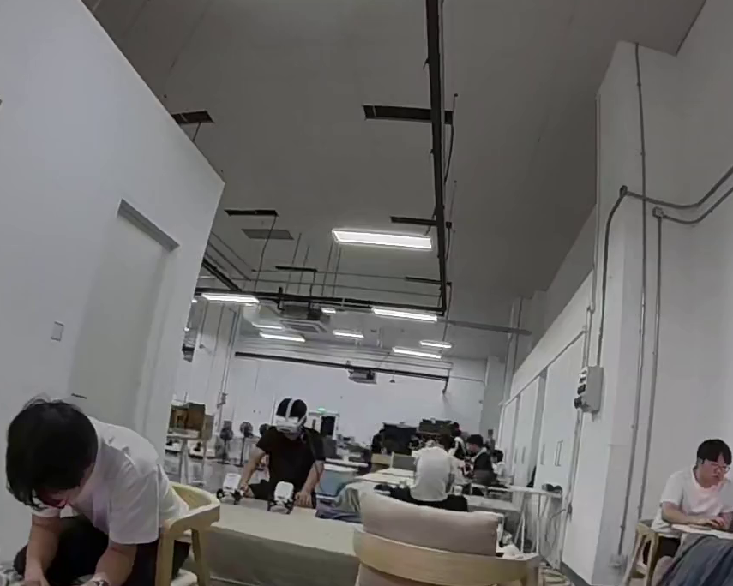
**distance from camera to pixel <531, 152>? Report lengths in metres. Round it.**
6.5m

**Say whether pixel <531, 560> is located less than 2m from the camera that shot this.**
yep

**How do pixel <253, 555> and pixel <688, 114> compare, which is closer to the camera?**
pixel <253, 555>

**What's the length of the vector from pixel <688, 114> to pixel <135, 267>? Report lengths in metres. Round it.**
4.9m

